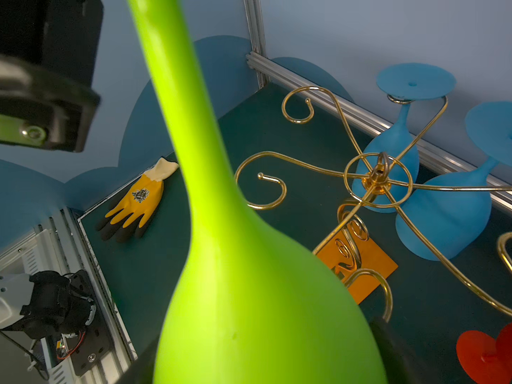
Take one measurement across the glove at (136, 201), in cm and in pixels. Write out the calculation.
True size: about 23.7 cm
Edges: (116, 236), (163, 158)
Size in the image = sqrt((163 - 116)^2 + (236 - 158)^2) = 91 px
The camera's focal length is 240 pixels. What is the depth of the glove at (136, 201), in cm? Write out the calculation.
Depth = focal length * true size / size in the image = 240 * 23.7 / 91 = 62.5 cm
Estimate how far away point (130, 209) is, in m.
0.609
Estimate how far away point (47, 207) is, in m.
0.657
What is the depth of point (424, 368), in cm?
7.5
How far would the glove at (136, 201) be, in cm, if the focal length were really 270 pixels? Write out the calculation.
Depth = focal length * true size / size in the image = 270 * 23.7 / 91 = 70.3 cm
